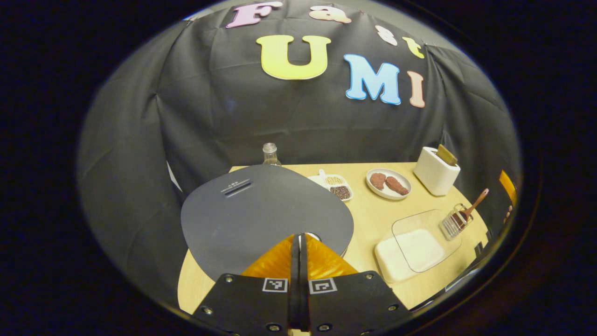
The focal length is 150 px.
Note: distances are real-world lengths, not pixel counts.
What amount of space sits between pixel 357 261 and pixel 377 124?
771 millimetres

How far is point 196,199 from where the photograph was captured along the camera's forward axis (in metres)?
0.218

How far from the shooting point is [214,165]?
26.28 inches

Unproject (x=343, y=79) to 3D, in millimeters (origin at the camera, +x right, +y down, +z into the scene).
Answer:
(221, -499, 561)

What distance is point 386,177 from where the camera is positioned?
60.8cm

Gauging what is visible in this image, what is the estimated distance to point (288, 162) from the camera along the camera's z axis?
30.74 inches

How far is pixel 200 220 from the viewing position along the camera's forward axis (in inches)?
7.19

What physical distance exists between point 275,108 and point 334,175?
1.417ft

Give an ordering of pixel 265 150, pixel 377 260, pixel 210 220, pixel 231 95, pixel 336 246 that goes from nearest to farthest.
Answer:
pixel 336 246 → pixel 210 220 → pixel 377 260 → pixel 265 150 → pixel 231 95

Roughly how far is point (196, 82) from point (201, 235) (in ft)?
2.256

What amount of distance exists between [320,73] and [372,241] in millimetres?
760

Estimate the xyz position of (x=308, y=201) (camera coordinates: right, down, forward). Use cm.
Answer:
(1.7, 5.4, 22.6)

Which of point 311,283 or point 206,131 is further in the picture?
point 206,131

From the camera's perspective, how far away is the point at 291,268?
0.284ft

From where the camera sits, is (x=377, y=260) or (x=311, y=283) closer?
(x=311, y=283)

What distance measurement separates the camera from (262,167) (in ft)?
1.002

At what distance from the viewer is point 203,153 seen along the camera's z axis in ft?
2.028

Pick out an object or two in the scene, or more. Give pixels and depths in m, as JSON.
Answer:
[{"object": "small pale marking", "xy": [235, 186], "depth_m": 0.253}, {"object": "rice cooker", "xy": [261, 213], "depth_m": 0.206}]
